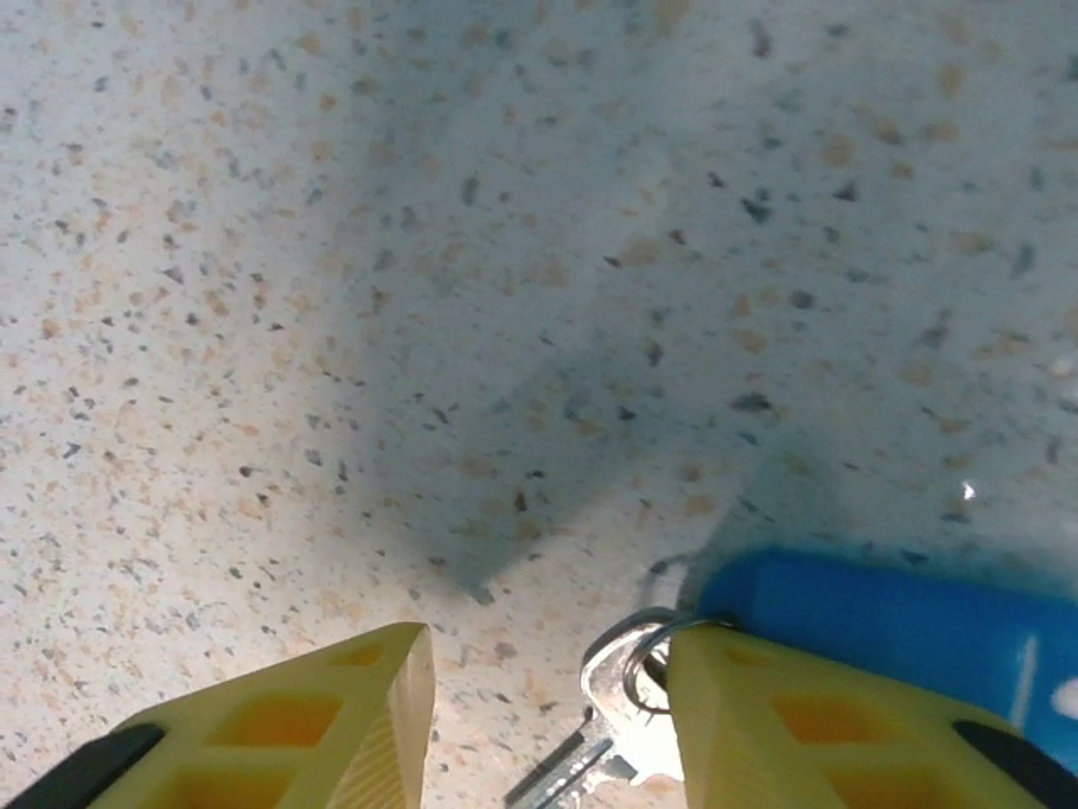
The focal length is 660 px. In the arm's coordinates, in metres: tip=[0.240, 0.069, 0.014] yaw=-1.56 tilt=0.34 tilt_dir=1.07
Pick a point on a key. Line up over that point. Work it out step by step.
Key: at (624, 742)
Going straight down, the gripper lands at: (562, 631)
Offset right in the picture: about 0.010 m
Offset up in the picture: about -0.018 m
Picture right, in the arm's axes = (cos(yaw), sin(yaw)) = (cos(-1.56), sin(-1.56)) = (0.011, -1.000)
Picture up, in the arm's axes = (-sin(yaw), cos(yaw)) = (1.000, 0.011)
Move = offset right * picture right + offset up * picture up = 0.010 * (0.011, -1.000) + (-0.018) * (1.000, 0.011) = (-0.018, -0.010) m
Target = tip + move = (0.240, 0.069) + (-0.018, -0.010) = (0.222, 0.059) m
Distance to move = sqrt((-0.018)^2 + (-0.010)^2) = 0.021 m
Already lined up (within 0.02 m)? 0.021 >= 0.02, so no
